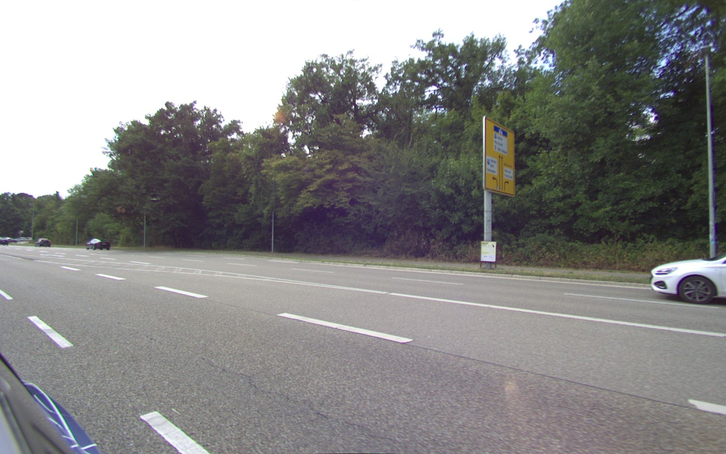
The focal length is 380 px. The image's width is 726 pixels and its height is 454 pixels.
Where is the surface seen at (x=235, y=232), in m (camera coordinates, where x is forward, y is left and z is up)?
(43.78, 14.22, -0.79)

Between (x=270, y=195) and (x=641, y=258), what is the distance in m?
28.7

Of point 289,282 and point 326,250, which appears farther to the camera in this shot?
point 326,250

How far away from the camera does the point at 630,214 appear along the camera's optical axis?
1782cm

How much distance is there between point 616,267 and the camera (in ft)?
54.4

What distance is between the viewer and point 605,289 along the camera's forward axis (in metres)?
11.1

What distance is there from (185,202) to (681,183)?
45095mm

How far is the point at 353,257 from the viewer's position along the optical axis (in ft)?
93.9

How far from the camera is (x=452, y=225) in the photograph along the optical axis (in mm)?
23540

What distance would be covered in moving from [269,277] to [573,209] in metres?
16.1

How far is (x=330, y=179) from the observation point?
2750 cm

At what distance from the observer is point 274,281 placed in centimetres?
1337

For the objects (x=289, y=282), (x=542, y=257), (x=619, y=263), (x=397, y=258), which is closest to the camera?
(x=289, y=282)

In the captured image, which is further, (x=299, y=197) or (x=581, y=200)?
(x=299, y=197)

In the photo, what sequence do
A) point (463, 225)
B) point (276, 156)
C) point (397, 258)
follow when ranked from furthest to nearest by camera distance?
point (276, 156) > point (397, 258) > point (463, 225)

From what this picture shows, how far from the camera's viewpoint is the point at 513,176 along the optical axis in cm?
1796

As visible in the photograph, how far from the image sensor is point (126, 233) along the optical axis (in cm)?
6580

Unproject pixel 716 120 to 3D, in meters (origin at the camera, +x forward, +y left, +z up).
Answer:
(18.00, -17.15, 4.85)

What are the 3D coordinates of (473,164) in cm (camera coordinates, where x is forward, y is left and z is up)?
(2249, -695, 357)

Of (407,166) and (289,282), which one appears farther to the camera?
(407,166)

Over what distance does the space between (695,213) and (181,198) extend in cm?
4573

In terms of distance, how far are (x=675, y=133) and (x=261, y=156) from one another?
29570mm

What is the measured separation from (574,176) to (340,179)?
17.1m
